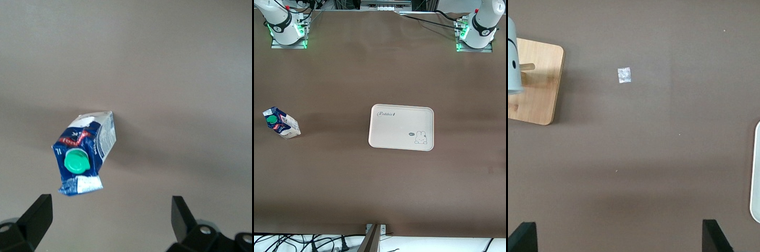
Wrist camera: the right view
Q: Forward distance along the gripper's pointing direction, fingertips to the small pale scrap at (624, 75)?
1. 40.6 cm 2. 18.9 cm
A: 1. 40.6 cm
